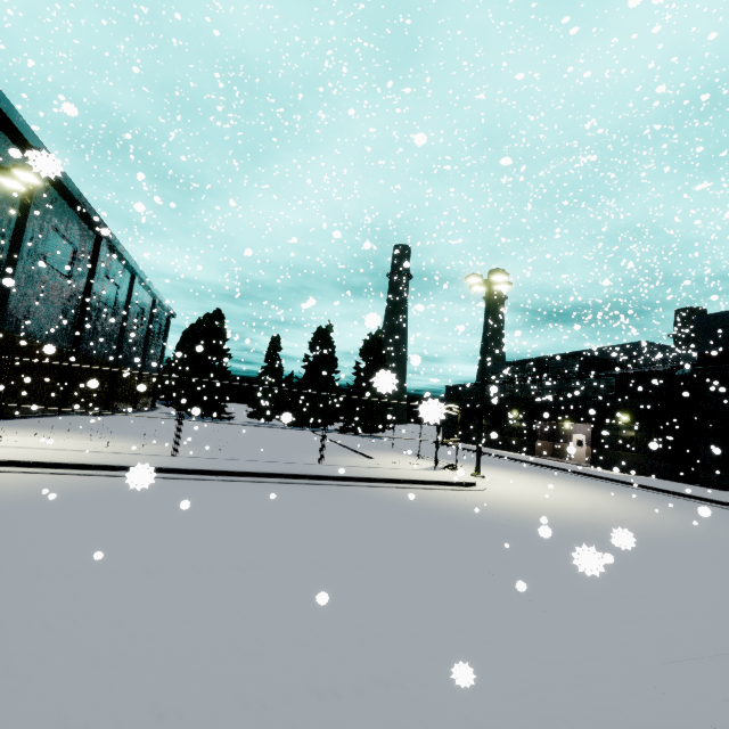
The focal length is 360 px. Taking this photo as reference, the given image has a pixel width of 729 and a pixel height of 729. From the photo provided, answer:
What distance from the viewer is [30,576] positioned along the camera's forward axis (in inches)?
187

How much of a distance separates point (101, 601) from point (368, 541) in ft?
14.7

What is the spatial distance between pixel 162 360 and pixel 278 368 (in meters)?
24.4

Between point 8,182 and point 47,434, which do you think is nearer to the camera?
point 8,182

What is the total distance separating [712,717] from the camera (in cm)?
348

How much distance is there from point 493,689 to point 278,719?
6.75 ft

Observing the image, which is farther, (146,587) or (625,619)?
(625,619)

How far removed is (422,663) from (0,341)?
2720 centimetres

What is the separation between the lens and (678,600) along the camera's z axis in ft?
19.8

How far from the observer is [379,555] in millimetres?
6684

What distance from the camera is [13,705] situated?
2.84 meters

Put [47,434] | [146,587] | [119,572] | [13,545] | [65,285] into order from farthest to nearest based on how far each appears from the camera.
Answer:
[65,285] → [47,434] → [13,545] → [119,572] → [146,587]

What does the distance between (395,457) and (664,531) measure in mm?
12512

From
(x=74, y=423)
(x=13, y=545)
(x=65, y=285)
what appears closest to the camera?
(x=13, y=545)

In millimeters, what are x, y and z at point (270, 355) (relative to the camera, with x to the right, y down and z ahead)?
(-11811, -1074, 45812)

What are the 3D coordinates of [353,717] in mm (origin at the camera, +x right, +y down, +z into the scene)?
(-91, 2960, 3061)

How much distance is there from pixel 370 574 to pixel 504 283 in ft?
55.1

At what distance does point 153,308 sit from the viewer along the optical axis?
4981 cm

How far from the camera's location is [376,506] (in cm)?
1033

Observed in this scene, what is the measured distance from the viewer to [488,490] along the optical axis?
48.4ft

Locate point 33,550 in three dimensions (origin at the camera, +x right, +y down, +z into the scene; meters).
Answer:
(-4.98, 2.80, 5.49)

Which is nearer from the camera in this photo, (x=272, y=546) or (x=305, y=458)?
(x=272, y=546)

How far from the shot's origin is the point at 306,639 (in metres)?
4.00
